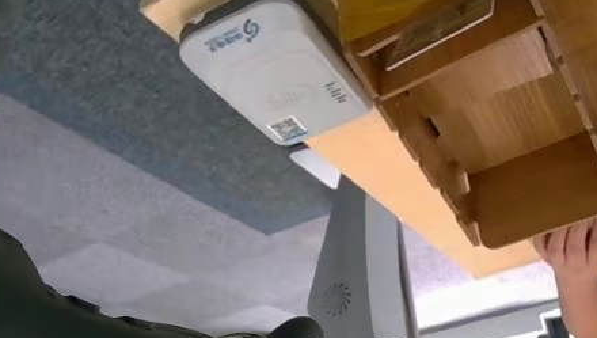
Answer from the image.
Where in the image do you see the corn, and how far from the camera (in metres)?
Not visible
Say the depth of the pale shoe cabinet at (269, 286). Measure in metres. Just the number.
Can't see any pale shoe cabinet
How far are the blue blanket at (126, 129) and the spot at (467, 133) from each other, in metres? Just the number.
Blue blanket not found
